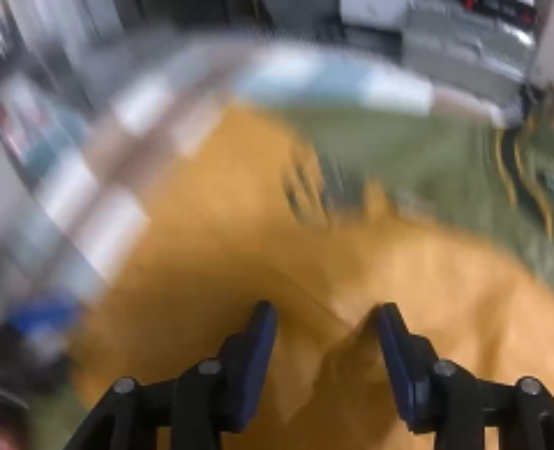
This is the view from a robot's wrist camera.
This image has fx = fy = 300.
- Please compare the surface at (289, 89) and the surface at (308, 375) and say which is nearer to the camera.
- The surface at (308, 375).
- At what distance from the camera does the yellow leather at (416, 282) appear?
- 116 mm.
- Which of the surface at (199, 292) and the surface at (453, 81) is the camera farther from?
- The surface at (453, 81).
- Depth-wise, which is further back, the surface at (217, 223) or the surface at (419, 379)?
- The surface at (217, 223).
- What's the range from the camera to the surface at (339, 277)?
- 125 mm.
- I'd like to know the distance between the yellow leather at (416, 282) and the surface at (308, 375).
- 61 mm.
